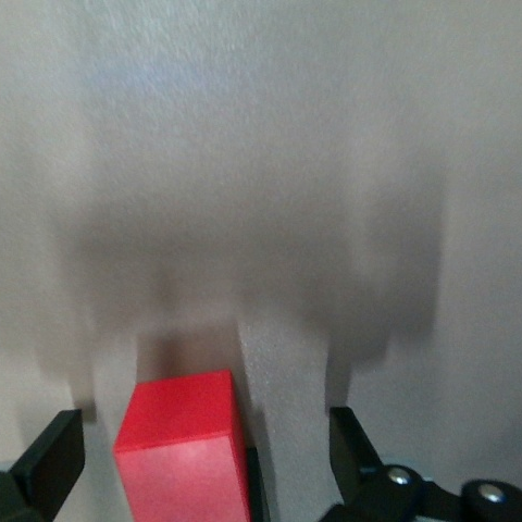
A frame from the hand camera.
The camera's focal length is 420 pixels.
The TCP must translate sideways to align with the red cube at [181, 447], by 0.005 m to the left.
